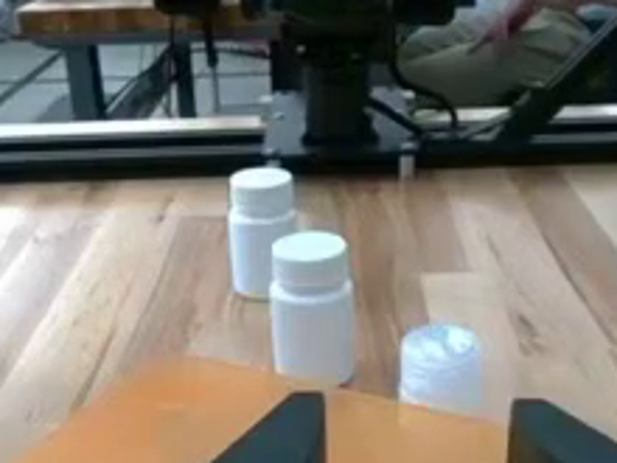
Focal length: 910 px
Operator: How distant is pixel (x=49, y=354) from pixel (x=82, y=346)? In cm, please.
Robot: 1.8 cm
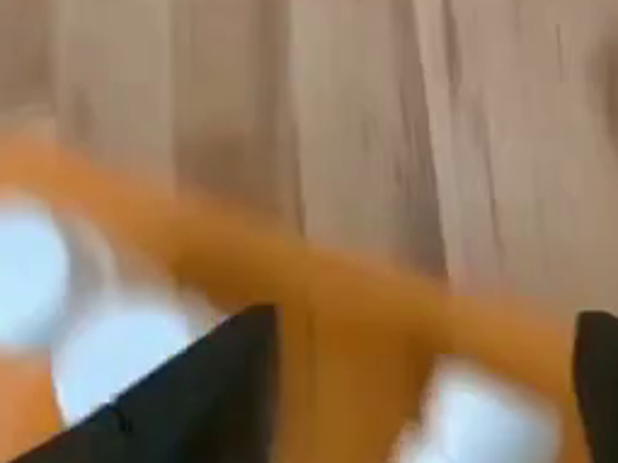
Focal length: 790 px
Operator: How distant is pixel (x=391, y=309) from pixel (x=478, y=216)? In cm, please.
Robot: 4.1 cm
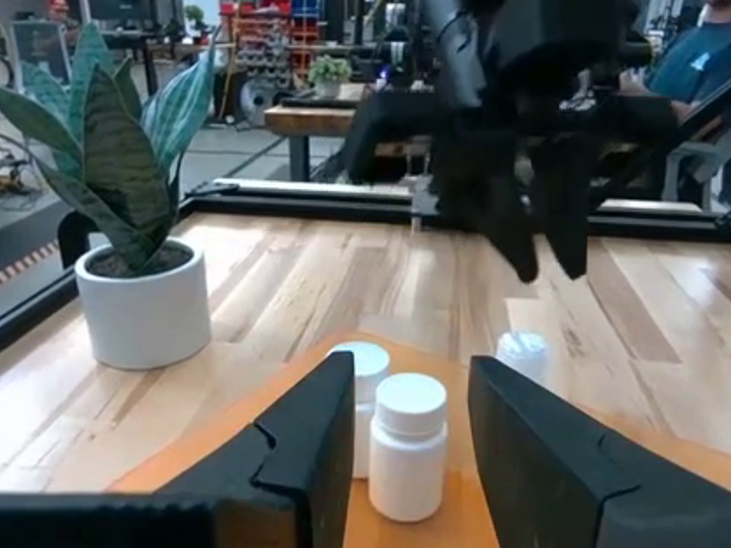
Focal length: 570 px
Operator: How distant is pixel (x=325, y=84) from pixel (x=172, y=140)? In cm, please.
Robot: 173.5 cm
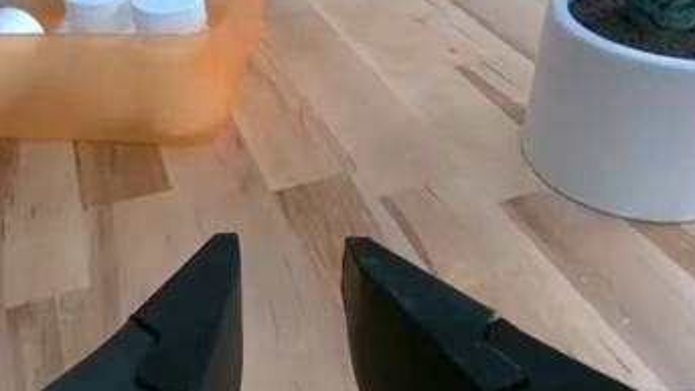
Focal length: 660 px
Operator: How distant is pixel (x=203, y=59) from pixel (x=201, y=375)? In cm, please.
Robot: 25.4 cm
